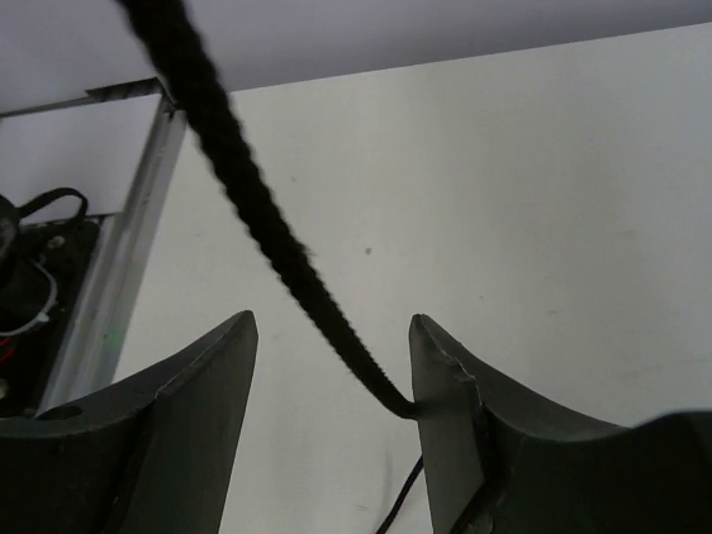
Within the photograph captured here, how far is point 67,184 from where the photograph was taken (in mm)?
542

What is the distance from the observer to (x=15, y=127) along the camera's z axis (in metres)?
0.626

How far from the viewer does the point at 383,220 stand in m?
0.440

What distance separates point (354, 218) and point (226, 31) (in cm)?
28.8

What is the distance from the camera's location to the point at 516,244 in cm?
40.2

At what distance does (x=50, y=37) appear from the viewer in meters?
0.561

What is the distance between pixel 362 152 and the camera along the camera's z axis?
49.2cm

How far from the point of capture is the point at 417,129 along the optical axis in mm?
497

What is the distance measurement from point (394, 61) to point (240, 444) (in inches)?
18.02

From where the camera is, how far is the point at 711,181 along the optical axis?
40.3cm

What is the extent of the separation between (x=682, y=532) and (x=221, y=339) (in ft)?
0.321

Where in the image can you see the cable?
(219, 138)

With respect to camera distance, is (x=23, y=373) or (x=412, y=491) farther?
(x=23, y=373)

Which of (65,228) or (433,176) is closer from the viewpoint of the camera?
(433,176)

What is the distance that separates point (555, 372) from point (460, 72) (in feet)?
1.128

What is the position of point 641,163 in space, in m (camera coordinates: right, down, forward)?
(0.245, -0.089, 0.425)

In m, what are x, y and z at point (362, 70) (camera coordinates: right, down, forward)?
(0.008, -0.236, 0.596)

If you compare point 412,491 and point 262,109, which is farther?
point 262,109
